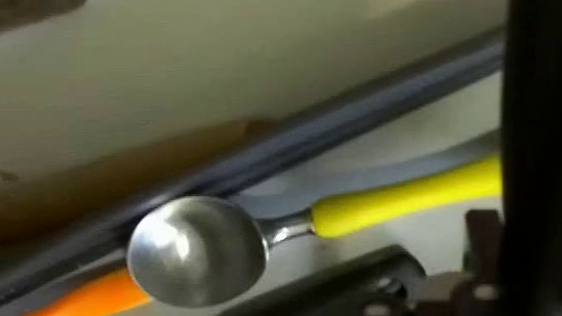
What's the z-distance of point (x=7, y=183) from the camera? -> ~0.339 m
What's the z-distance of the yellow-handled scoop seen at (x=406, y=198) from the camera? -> ~0.298 m
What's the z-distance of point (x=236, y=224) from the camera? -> ~0.291 m
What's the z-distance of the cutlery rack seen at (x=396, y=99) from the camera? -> ~0.288 m
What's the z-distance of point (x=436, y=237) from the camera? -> ~0.320 m
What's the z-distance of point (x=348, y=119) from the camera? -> ~0.288 m
